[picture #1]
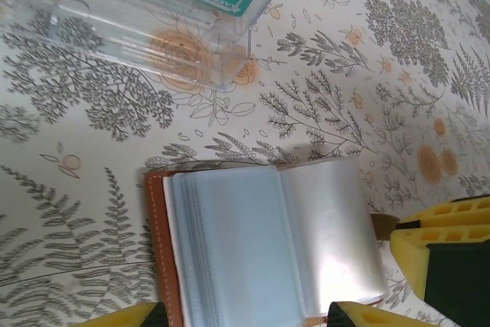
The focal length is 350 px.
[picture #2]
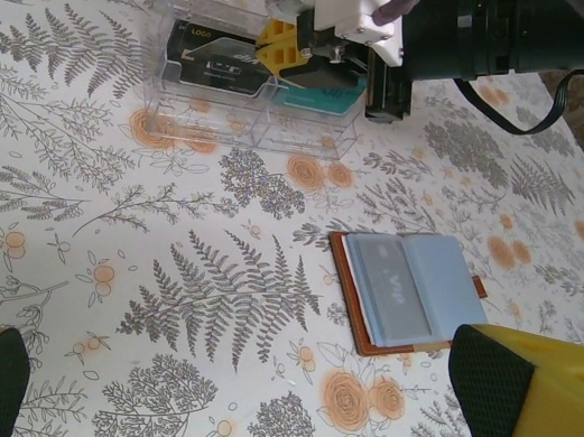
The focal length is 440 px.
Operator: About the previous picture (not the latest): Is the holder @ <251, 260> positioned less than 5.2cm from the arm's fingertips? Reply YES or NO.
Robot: NO.
